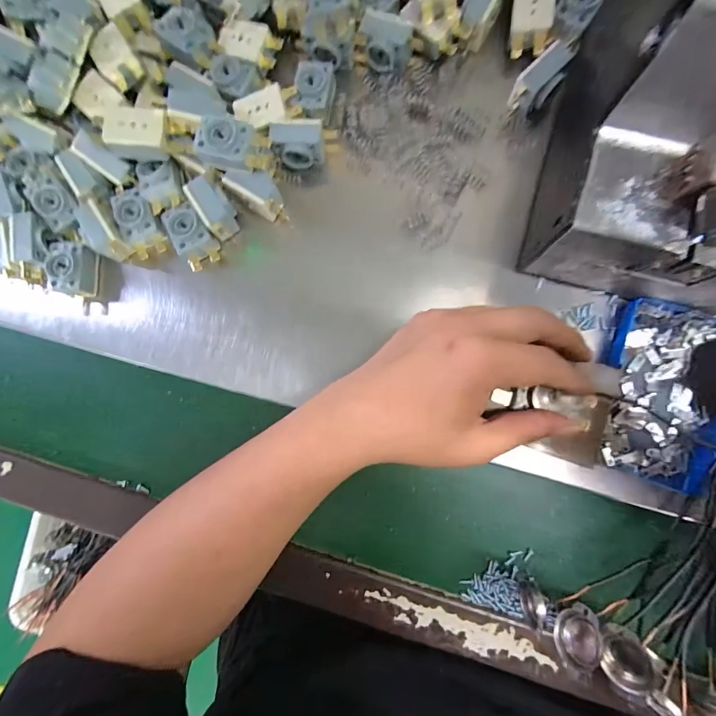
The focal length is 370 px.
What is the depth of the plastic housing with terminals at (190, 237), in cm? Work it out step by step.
Edges: (172, 208), (214, 262)
Actual size ≈ 5.1 cm
Size in the image = √((214 - 172)² + (262 - 208)²) = 68 px
Distance = focal length · actual size / size in the image = 370 · 5.1 / 68 = 27.7 cm
